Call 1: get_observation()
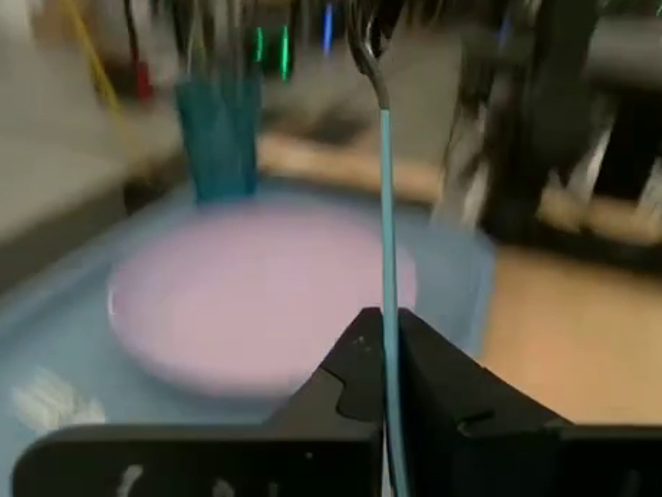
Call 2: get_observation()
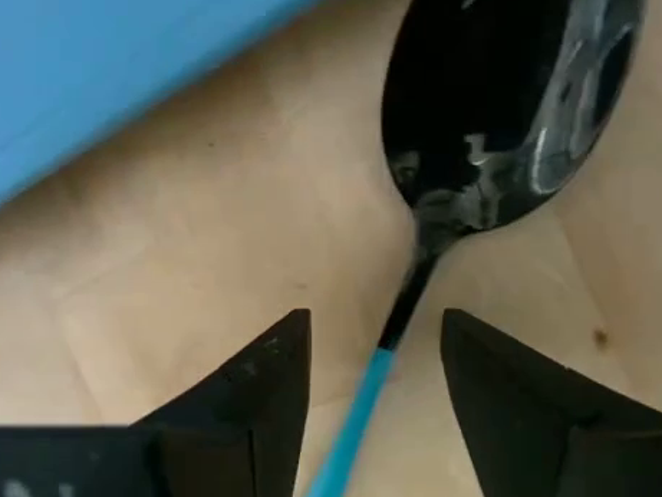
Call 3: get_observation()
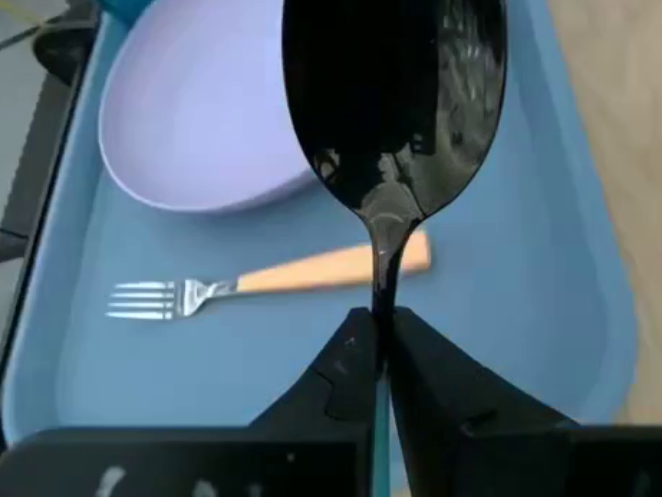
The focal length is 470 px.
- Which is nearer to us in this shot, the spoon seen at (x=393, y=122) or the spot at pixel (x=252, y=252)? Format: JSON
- {"value": "spoon seen at (x=393, y=122)"}
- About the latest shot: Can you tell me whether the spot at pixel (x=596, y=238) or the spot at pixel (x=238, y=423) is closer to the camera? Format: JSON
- {"value": "spot at pixel (x=596, y=238)"}
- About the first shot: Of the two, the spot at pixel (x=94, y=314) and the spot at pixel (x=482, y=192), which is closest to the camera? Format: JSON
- {"value": "spot at pixel (x=94, y=314)"}
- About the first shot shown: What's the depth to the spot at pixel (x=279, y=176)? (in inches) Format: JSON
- {"value_in": 22.8}
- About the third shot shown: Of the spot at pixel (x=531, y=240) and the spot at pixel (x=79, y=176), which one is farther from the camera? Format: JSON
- {"value": "spot at pixel (x=79, y=176)"}
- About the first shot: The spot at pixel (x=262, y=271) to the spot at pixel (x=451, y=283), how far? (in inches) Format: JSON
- {"value_in": 7.0}
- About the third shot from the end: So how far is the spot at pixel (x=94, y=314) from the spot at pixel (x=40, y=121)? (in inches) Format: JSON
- {"value_in": 127.1}
